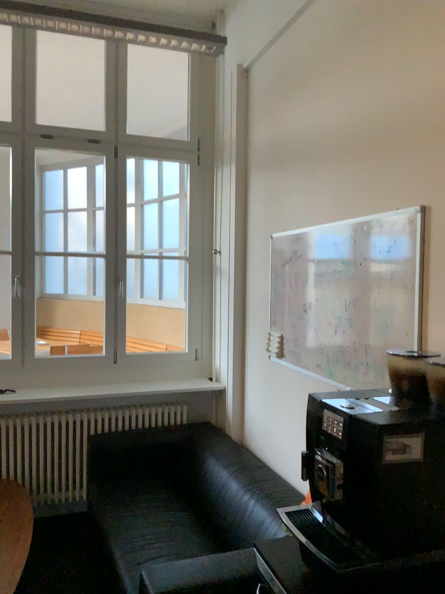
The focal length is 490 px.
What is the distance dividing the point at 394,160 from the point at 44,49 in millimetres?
3354

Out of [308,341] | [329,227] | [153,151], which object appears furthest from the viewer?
[153,151]

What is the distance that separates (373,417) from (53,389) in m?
2.59

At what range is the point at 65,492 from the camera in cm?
335

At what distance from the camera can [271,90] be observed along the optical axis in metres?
2.75

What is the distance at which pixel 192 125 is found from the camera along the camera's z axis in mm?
3787

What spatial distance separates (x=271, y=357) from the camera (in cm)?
280

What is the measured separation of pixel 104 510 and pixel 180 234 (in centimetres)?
205

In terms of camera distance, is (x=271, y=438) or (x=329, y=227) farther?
(x=271, y=438)

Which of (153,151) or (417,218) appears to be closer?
(417,218)

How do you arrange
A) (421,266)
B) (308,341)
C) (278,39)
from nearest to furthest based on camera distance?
1. (421,266)
2. (308,341)
3. (278,39)

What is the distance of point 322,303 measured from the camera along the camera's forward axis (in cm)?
221

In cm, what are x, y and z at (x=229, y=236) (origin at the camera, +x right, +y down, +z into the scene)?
(5, -35, 325)

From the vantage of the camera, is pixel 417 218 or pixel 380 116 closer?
pixel 417 218

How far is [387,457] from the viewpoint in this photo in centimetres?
115

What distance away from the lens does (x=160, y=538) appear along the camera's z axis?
2311 mm

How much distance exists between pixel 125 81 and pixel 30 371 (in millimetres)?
2161

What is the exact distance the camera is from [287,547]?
1.84m

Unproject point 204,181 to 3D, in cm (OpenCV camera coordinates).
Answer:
(-13, -84, 377)

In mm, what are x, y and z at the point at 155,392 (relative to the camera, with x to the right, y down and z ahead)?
(-463, 710, 3447)

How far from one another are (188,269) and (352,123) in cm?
207

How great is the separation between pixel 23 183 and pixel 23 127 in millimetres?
363

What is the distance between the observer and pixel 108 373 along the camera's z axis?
3.52m
